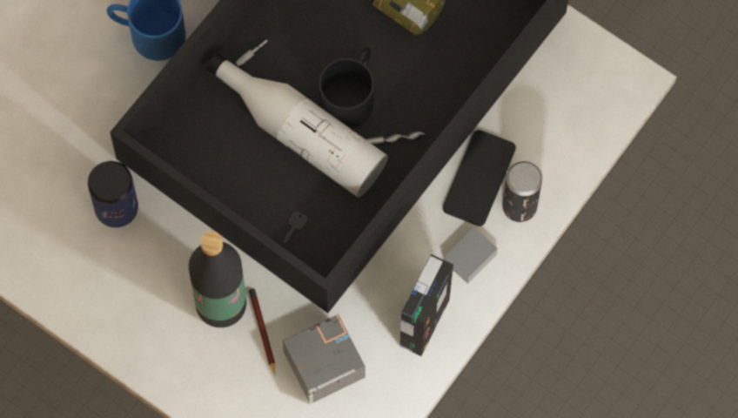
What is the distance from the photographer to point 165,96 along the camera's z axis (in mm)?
4357

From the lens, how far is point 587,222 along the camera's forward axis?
198.31 inches

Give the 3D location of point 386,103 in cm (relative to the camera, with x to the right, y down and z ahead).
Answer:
(2.7, -16.0, 441.2)

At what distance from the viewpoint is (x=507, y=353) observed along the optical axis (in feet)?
16.285

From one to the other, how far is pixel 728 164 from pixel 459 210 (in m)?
0.872

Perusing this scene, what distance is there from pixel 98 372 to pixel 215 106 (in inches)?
28.65

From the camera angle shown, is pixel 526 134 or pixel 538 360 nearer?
pixel 526 134

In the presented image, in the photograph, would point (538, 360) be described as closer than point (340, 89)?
No

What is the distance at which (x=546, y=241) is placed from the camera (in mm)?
4347

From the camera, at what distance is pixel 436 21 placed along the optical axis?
4454 millimetres

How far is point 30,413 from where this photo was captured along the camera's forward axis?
4928 millimetres

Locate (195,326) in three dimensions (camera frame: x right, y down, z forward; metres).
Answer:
(-0.256, 0.172, 4.305)

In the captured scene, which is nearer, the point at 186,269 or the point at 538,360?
the point at 186,269

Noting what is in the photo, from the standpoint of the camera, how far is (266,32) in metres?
4.447

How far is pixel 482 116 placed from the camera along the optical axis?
14.421 feet

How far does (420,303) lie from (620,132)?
0.479m

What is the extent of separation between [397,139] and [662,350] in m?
0.815
